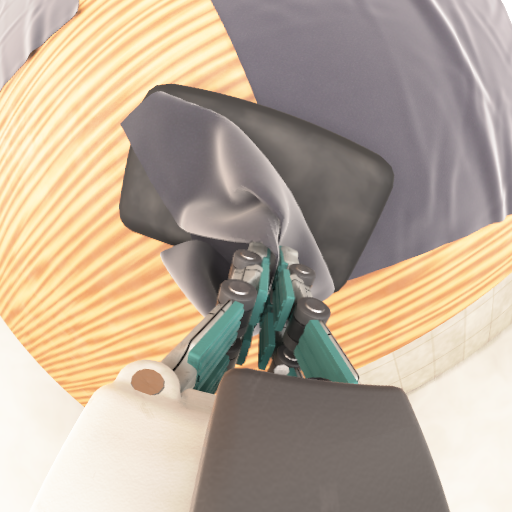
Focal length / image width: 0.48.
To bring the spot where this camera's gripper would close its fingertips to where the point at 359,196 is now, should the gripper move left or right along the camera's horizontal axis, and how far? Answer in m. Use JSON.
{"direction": "right", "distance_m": 0.086}

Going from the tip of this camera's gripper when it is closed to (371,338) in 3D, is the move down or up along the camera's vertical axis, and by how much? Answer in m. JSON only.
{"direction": "down", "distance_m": 0.119}

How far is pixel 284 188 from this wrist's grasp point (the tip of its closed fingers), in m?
0.07

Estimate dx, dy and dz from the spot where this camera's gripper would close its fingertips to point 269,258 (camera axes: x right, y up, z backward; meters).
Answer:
(0.002, 0.019, 0.016)

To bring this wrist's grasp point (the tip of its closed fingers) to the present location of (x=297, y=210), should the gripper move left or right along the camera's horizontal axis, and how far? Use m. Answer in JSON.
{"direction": "right", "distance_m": 0.026}

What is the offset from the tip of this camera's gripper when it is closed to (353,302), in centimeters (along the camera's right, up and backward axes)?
(13.8, -4.8, -19.1)

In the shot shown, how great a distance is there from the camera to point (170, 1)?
180 millimetres

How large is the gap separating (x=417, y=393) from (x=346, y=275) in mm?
2072

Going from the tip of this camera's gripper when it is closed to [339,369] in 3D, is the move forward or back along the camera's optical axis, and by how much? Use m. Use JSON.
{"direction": "back", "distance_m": 0.081}

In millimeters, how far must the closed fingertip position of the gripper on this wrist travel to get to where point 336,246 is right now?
104

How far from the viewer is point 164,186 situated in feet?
0.67

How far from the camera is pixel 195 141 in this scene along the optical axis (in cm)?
18.6

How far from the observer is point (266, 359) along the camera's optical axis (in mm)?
114

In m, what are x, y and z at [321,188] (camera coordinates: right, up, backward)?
(0.056, 0.058, -0.200)

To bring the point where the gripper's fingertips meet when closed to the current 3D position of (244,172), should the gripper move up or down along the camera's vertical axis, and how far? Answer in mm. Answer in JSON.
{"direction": "up", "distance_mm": 73}

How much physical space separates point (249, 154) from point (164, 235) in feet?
0.39

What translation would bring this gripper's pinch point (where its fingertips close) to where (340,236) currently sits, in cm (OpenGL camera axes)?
(7.2, 3.8, -6.8)

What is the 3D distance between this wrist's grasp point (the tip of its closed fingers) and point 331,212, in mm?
103

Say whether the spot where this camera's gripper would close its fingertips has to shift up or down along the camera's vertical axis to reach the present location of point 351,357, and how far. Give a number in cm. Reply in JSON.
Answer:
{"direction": "down", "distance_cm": 15.8}

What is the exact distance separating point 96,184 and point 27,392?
1459 mm
